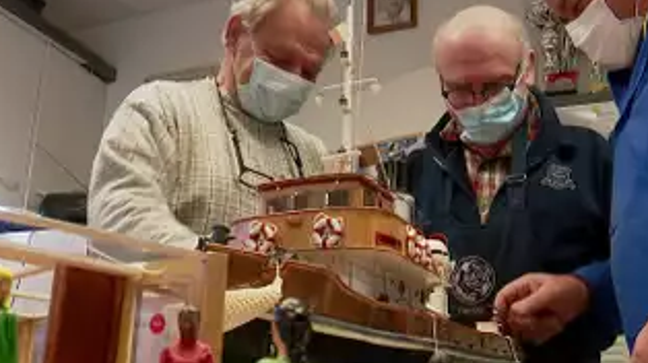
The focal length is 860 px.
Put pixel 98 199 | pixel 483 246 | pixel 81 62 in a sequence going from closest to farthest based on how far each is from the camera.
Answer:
pixel 98 199 → pixel 483 246 → pixel 81 62

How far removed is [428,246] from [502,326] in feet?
0.86

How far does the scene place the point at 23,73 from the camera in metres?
3.56

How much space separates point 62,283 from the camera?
20.4 inches

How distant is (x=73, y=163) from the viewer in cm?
382

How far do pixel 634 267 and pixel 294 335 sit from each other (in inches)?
22.4

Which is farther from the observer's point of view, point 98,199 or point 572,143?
point 572,143

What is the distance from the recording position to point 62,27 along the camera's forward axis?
158 inches

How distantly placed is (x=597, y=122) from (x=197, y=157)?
1.79 meters

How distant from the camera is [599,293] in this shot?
1332 millimetres

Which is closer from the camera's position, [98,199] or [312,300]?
[312,300]

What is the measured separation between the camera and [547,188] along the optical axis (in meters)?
1.48

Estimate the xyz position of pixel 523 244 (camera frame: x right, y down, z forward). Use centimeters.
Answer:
(34, 11, 145)

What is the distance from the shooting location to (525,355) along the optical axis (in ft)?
4.47

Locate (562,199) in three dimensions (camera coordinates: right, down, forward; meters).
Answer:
(0.40, 0.03, 1.47)

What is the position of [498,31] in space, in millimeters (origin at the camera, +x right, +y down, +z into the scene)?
(307, -262, 1538)

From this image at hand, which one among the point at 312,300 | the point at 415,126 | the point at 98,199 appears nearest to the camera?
the point at 312,300

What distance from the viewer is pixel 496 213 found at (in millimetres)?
1497

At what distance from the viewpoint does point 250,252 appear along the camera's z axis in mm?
819

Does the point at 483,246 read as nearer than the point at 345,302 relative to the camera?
No

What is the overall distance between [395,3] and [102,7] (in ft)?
4.49

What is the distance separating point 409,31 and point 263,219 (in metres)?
2.42

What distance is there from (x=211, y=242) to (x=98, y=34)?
3430 millimetres
